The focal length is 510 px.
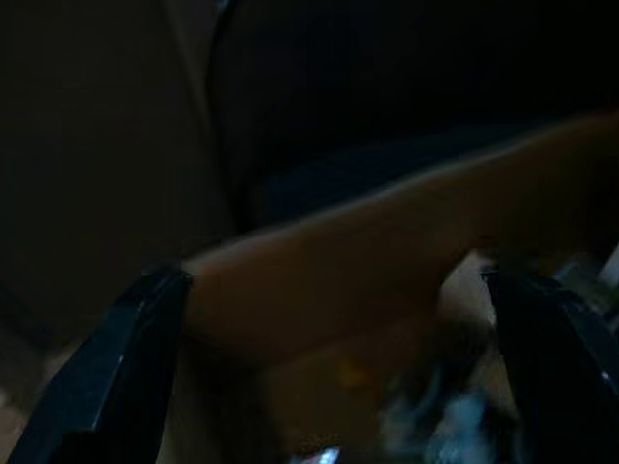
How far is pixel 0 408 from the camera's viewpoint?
87.8 cm

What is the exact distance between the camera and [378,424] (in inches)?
15.73

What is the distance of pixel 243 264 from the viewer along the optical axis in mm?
316

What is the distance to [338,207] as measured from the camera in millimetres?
330

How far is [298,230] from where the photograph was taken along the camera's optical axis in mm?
321

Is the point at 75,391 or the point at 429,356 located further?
the point at 429,356

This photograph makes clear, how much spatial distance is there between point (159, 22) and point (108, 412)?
1.750 ft

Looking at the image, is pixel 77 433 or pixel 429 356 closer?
pixel 77 433

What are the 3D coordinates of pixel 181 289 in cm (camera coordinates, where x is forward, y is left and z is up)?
(10.5, 2.6, -1.2)

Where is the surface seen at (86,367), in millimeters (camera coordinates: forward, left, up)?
(75, 33, -20)

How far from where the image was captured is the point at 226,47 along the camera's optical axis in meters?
0.321

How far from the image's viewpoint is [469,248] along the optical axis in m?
0.413

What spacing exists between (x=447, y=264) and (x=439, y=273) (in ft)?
0.037

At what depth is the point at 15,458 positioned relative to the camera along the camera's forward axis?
0.064m

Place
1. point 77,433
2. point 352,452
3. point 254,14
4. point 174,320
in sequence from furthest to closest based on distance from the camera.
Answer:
1. point 352,452
2. point 254,14
3. point 174,320
4. point 77,433

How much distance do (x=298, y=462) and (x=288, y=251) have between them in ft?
0.584

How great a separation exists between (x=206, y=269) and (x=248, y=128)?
0.341ft

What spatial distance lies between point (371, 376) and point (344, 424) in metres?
0.045

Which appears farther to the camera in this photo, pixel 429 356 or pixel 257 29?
pixel 429 356

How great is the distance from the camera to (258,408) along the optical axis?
41.7 cm

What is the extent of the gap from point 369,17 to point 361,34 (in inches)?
0.42

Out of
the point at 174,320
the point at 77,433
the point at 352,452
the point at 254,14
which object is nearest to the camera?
the point at 77,433

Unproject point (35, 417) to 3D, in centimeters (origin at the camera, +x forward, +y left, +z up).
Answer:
(6.8, 3.7, -2.5)
